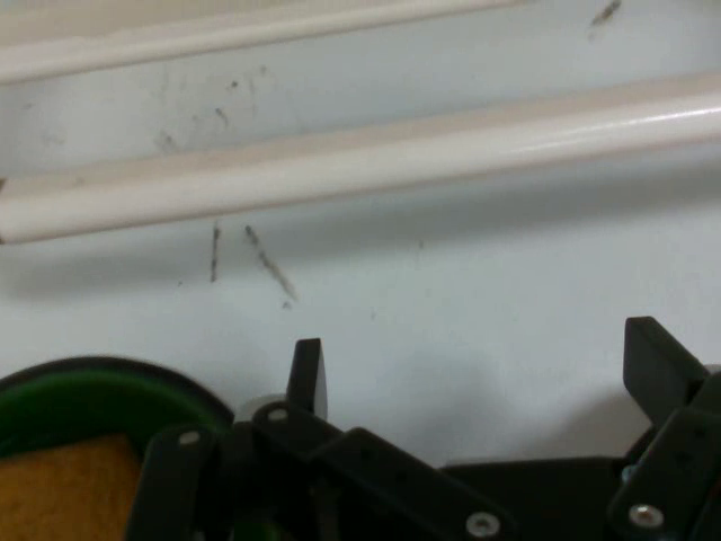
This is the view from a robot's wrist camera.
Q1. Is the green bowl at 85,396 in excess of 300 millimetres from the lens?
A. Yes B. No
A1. B. No

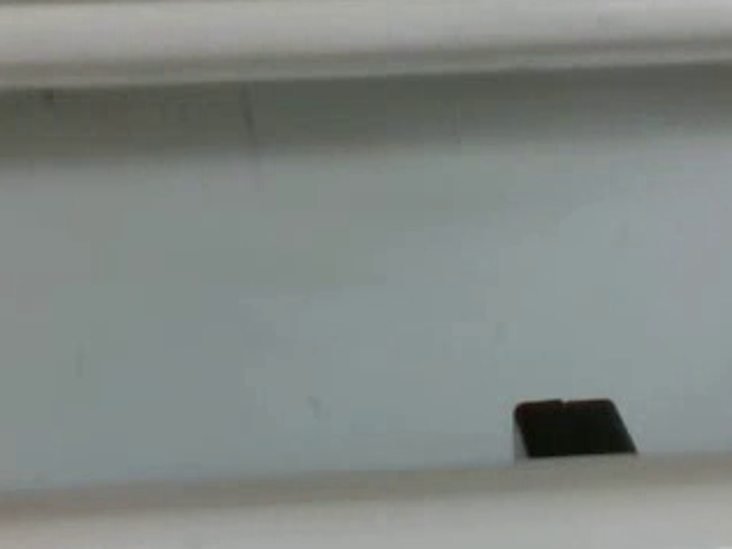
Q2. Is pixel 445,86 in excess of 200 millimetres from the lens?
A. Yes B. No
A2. A. Yes

